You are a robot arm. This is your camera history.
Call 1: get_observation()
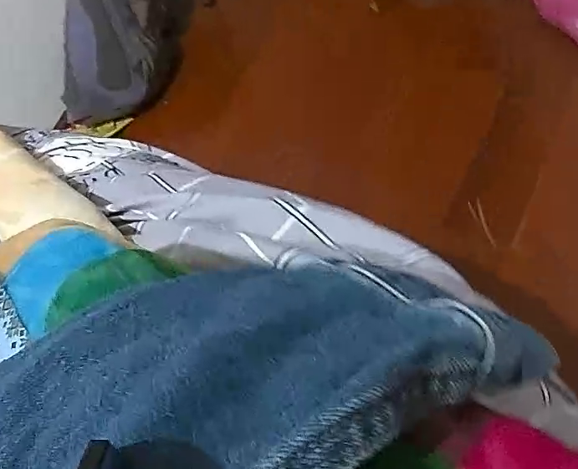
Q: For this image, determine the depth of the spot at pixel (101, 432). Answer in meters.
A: 0.111
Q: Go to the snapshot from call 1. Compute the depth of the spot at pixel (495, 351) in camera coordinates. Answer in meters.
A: 0.130
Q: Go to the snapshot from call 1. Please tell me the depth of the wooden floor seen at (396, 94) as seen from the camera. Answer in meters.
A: 0.892
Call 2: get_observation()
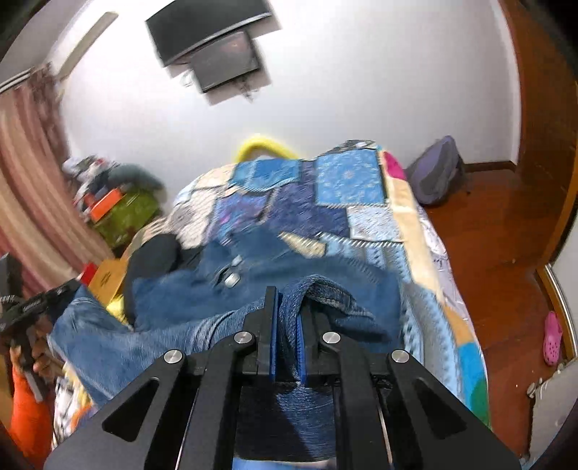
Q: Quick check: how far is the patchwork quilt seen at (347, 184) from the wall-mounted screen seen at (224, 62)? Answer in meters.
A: 1.012
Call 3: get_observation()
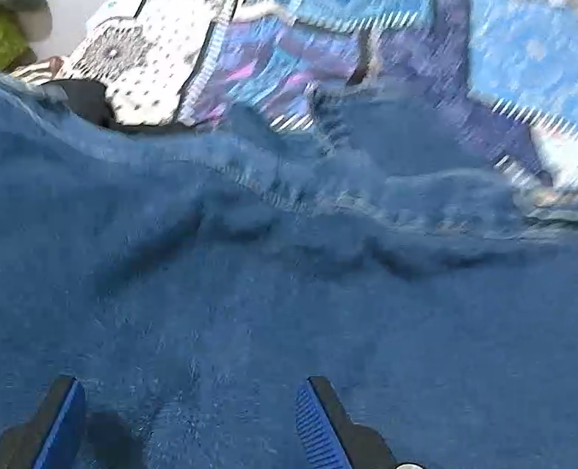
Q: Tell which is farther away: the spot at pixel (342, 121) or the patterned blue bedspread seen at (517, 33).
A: patterned blue bedspread seen at (517, 33)
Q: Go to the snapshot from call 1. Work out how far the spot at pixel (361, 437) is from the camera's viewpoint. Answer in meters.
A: 0.101
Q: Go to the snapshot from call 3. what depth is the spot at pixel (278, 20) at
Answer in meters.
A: 0.478
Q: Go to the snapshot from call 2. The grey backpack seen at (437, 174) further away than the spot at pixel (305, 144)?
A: No
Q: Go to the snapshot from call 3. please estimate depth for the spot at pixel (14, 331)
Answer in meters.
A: 0.132
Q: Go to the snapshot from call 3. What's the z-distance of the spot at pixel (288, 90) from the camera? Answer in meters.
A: 0.361
